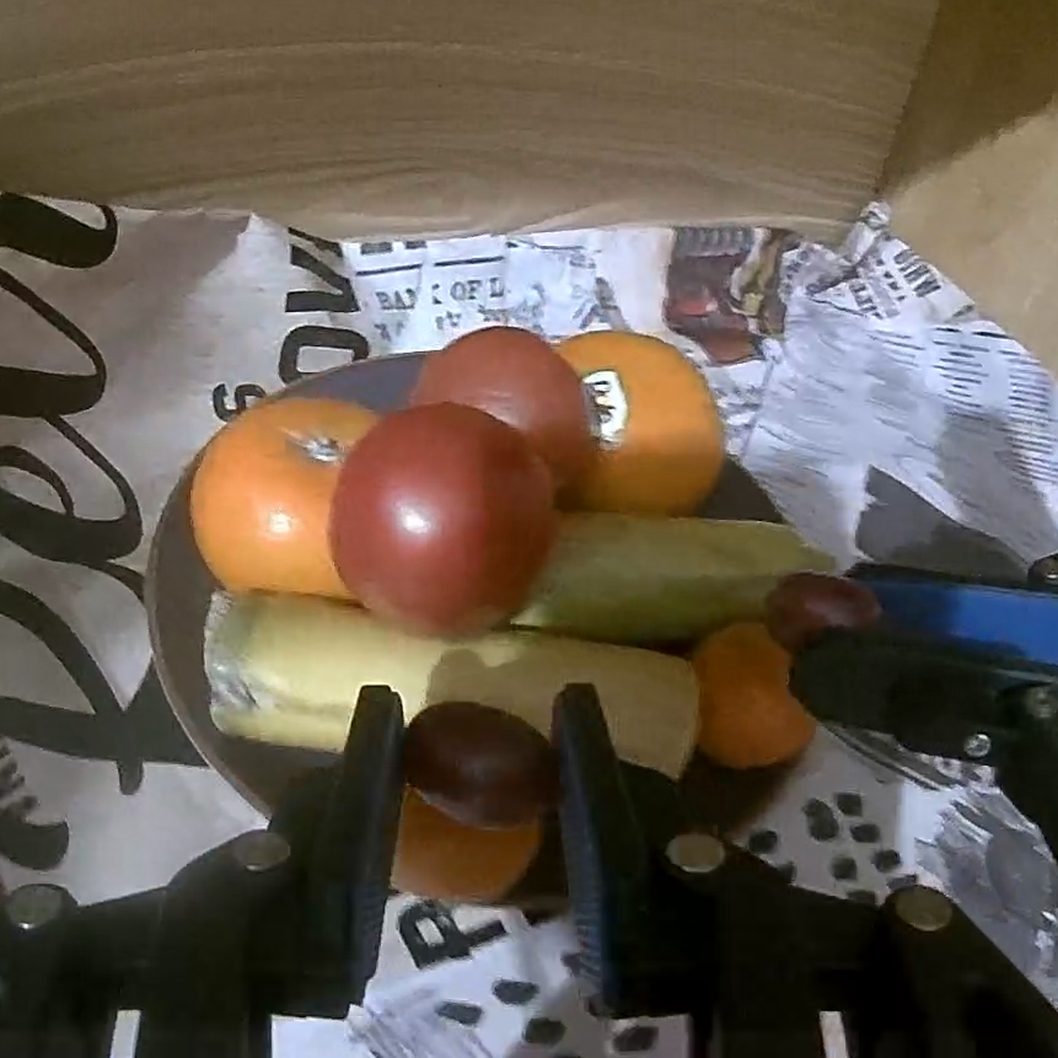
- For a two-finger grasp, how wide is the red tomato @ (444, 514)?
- 4.3 cm
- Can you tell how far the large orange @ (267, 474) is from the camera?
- 17.5 cm
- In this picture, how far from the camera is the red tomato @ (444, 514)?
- 13.6 cm
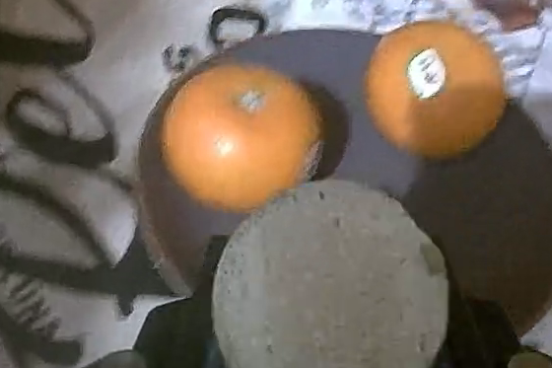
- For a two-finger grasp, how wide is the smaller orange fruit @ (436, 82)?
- 6.3 cm
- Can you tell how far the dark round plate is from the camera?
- 26.9 cm
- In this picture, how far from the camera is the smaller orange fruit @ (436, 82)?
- 25.7 cm
